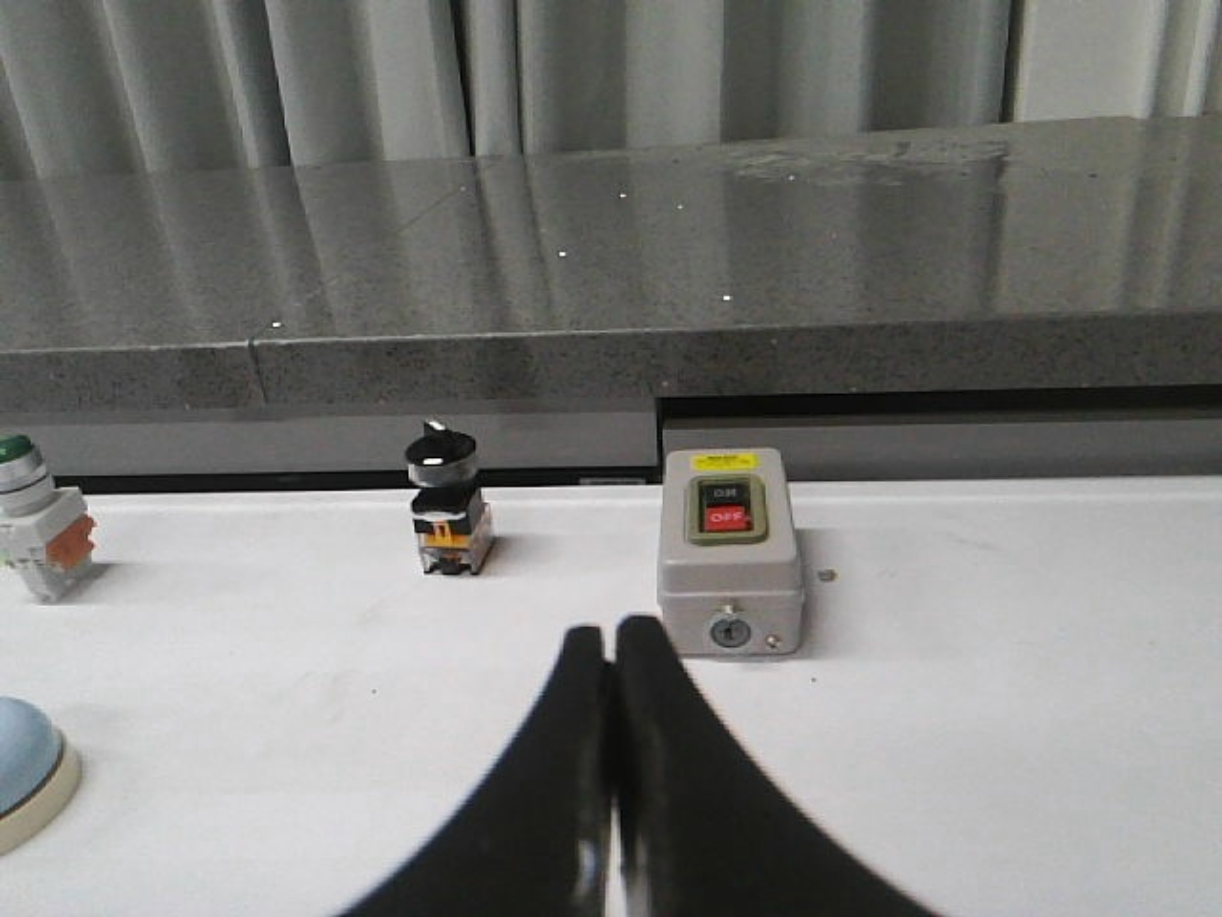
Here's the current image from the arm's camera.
<question>Set the gripper width for the grey control box: how wide is it?</question>
<answer>0.056 m.</answer>
